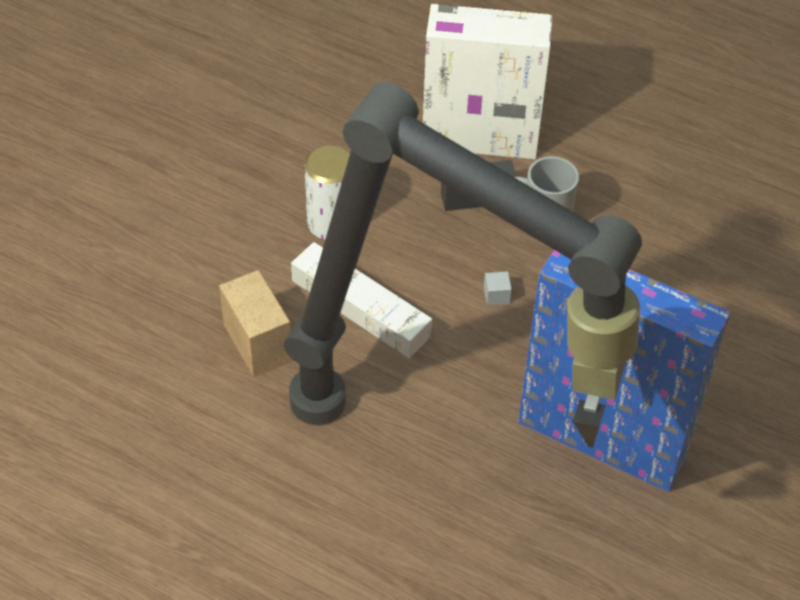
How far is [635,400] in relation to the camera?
5.722 feet

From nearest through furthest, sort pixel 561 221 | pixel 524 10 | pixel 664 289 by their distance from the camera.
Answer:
pixel 561 221
pixel 664 289
pixel 524 10

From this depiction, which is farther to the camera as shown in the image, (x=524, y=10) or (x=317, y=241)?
(x=524, y=10)

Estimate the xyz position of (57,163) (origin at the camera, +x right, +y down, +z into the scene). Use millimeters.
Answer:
(-474, -189, 2147)

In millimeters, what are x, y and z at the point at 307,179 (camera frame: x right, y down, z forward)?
(-119, -155, 1996)

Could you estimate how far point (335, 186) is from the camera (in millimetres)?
1981

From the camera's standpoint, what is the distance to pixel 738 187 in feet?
7.029

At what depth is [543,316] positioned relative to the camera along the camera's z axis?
1718 millimetres

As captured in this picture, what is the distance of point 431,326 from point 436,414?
0.120 m

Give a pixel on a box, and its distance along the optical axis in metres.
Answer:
(649, 381), 1.706 metres

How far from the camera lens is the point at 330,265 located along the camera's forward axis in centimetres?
164.4

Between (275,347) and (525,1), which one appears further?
(525,1)

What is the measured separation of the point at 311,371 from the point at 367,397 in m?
0.121

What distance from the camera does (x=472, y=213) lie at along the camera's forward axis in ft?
6.906

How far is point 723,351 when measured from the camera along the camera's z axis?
6.467 feet

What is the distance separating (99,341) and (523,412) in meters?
0.544

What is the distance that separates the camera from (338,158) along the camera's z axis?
6.551 feet

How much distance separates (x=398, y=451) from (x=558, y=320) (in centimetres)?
28.9
